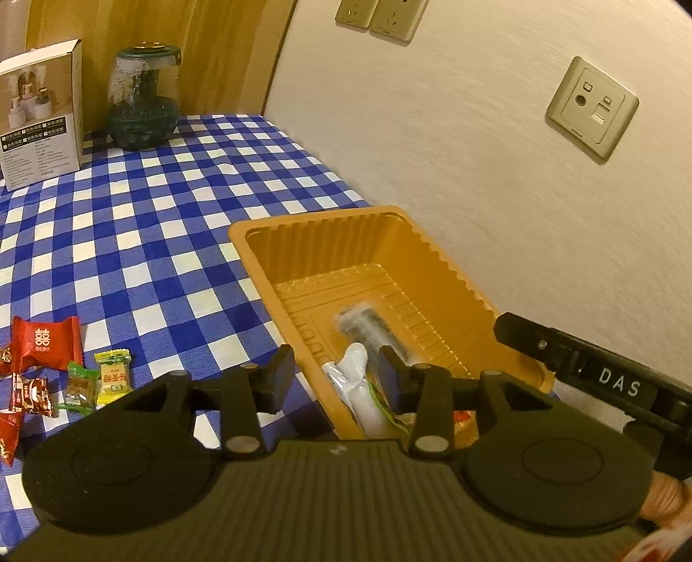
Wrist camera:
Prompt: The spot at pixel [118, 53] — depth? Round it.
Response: 31 cm

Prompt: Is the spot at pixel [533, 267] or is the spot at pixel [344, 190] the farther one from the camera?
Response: the spot at pixel [344, 190]

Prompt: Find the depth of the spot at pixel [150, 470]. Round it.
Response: 5 cm

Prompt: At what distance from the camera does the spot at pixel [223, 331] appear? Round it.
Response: 26 cm

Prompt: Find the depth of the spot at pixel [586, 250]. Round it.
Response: 27 cm

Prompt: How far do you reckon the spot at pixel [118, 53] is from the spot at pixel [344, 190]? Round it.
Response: 42 cm

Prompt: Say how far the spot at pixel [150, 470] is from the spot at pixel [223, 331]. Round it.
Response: 23 cm

